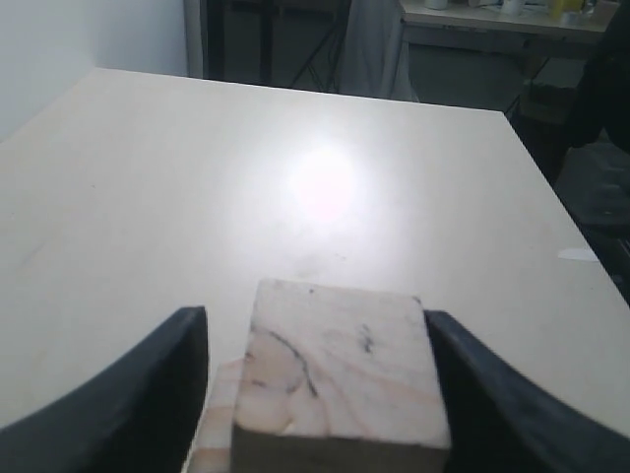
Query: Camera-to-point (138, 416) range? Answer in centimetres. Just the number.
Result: 7.6
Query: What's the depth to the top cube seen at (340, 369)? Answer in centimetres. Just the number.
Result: 9.7
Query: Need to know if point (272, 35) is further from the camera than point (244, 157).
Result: Yes.
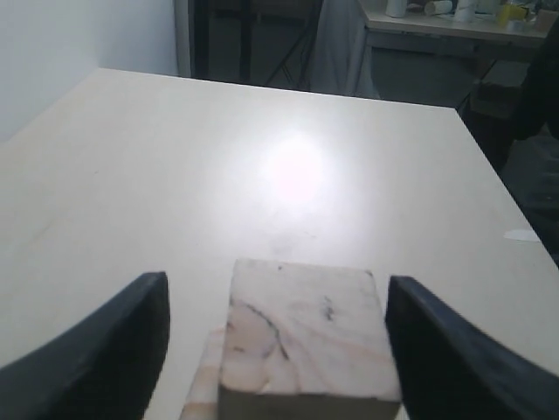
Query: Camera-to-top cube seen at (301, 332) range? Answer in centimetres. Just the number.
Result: 10.2
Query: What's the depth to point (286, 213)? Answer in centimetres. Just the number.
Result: 51.6
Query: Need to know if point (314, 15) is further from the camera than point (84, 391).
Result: Yes.
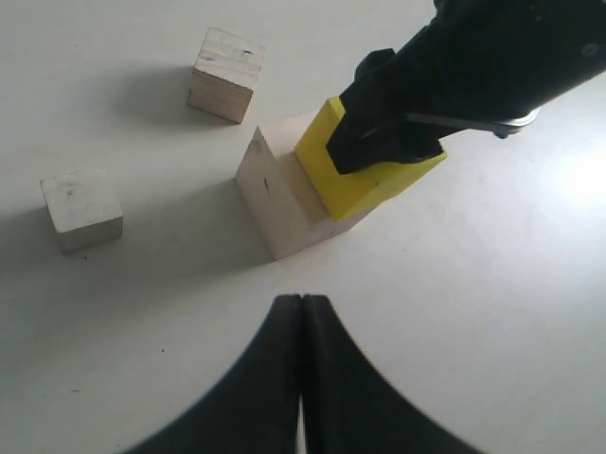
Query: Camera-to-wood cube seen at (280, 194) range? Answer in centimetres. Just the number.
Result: 32.3
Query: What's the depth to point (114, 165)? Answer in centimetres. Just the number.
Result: 36.0
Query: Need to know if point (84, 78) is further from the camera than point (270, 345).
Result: Yes.
